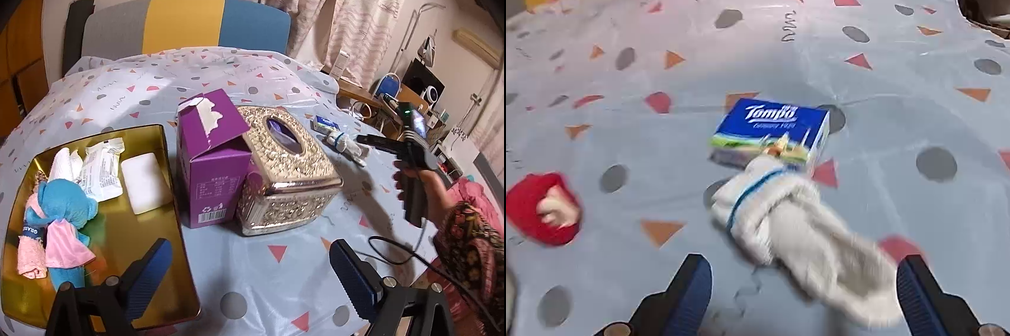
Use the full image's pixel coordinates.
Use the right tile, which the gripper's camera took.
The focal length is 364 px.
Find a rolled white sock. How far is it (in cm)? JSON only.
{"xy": [805, 235], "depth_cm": 18.4}
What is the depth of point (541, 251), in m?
0.22
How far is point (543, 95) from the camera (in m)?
0.39
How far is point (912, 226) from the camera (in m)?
0.22
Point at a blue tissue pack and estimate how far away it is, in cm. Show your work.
Pixel: (773, 132)
Endpoints: (716, 128), (823, 144)
Size in pixels = sqrt((823 - 716)**2 + (144 - 128)**2) = 108 px
Real size ~ 8.0 cm
Distance = focal length * real size / size in pixels = 364 * 8.0 / 108 = 27.0 cm
